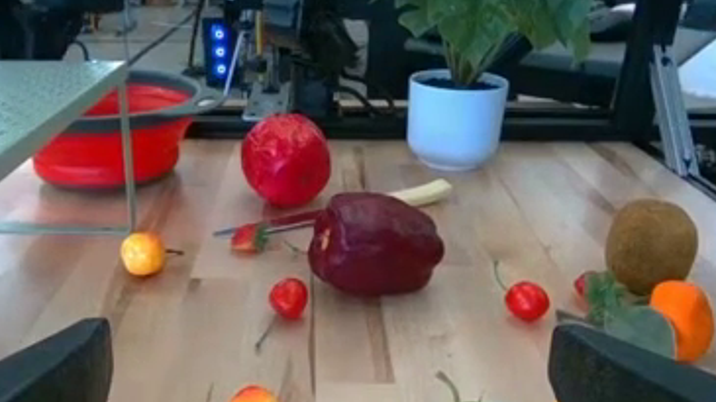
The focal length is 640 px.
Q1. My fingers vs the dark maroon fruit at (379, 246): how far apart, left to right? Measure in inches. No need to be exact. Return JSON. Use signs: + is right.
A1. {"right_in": 2}

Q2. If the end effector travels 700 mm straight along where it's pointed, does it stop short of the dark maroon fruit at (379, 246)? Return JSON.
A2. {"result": false}

